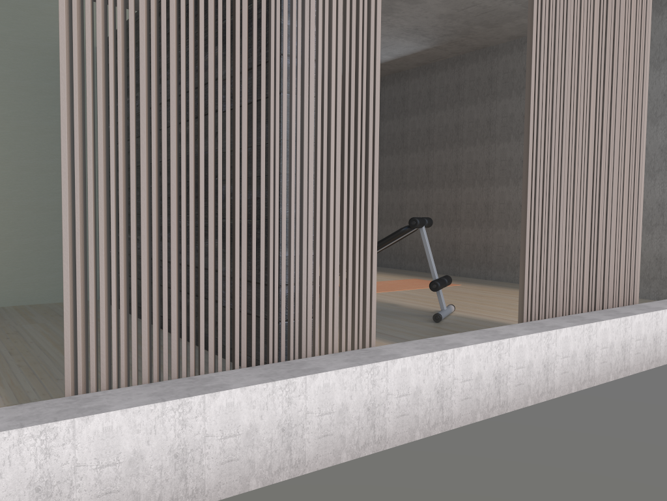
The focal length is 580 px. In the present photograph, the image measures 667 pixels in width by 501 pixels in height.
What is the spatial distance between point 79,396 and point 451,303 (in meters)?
3.88

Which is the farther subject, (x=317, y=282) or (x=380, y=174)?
(x=380, y=174)

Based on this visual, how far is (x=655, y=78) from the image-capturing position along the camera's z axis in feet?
17.5

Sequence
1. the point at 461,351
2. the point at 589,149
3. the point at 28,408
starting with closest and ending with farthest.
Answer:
the point at 28,408 → the point at 461,351 → the point at 589,149

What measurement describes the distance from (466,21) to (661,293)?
328 cm

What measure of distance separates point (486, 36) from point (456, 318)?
146 inches

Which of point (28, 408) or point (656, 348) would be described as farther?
point (656, 348)

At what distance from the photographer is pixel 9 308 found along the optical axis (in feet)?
14.8

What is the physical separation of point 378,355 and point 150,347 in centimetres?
78

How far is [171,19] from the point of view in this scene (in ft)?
5.52

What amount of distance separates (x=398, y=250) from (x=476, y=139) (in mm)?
1958

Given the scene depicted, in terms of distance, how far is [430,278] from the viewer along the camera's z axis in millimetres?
7007

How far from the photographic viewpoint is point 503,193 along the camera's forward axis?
6.73 meters

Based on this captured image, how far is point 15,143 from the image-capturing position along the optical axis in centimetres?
456

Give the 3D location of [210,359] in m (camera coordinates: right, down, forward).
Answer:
(-0.39, 0.34, 1.82)

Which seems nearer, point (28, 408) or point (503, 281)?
point (28, 408)

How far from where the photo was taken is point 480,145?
22.9 feet

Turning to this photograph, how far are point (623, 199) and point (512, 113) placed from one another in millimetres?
3607

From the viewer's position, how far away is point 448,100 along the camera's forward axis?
738 cm

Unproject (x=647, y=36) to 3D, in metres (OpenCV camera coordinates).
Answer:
(1.79, -1.22, 3.30)

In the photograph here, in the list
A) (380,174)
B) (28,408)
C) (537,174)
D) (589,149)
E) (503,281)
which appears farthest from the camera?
(380,174)

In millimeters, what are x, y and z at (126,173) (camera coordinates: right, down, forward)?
(-597, -223, 1667)

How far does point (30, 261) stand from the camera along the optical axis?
184 inches
